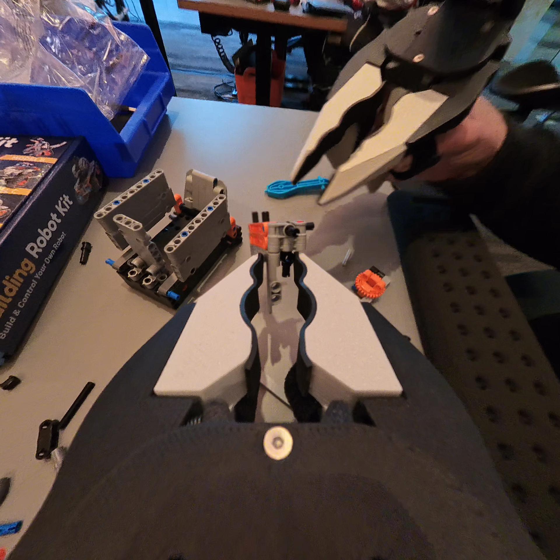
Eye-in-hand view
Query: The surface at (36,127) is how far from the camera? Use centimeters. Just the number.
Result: 24.9
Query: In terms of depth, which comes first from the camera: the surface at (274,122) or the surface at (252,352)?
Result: surface at (252,352)
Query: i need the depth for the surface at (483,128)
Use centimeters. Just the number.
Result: 19.2
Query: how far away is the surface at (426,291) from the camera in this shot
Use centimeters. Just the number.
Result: 23.0
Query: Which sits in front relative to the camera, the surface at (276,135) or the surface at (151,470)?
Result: surface at (151,470)
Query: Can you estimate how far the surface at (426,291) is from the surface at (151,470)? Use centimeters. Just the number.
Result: 25.2
